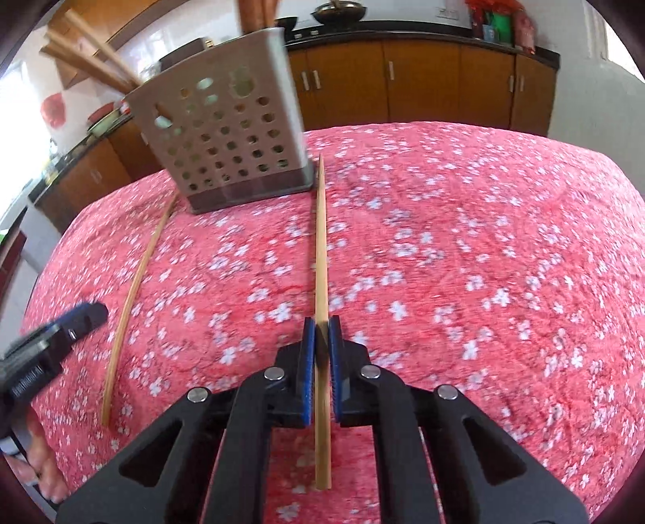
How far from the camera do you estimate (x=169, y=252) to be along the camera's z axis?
0.644 ft

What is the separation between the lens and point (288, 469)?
0.087m

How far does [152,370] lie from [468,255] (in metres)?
0.223

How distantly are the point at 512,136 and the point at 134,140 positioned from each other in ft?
6.522

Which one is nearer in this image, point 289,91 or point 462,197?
point 289,91

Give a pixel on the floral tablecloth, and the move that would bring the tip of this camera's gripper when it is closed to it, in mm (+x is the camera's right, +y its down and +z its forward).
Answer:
(483, 263), offset (103, -36, 7)

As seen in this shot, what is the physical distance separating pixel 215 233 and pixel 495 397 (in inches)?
9.00

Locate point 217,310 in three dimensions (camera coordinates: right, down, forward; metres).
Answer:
(-0.068, 0.031, 0.149)

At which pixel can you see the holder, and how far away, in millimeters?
(225, 136), 168 millimeters

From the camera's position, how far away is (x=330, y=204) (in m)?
0.195

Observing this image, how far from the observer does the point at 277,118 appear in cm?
16.1

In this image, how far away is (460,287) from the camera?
13.0 cm

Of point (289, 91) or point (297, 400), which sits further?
point (289, 91)

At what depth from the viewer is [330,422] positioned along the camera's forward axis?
100 mm

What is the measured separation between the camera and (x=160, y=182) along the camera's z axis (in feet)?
1.016

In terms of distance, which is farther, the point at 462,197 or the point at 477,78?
the point at 477,78

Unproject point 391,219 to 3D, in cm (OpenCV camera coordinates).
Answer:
(5.0, -3.0, 17.5)

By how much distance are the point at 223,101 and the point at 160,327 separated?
0.558 feet

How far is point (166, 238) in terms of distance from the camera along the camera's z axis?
21.3cm
